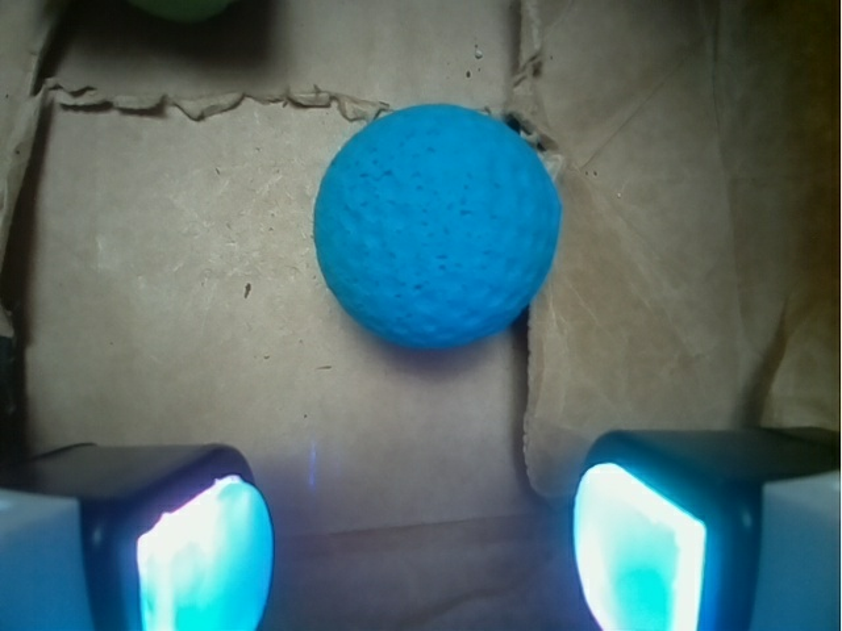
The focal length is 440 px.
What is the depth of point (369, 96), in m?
0.09
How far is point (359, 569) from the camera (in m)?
0.09
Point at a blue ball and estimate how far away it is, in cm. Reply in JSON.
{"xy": [440, 207], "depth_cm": 5.6}
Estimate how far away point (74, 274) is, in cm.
8.2
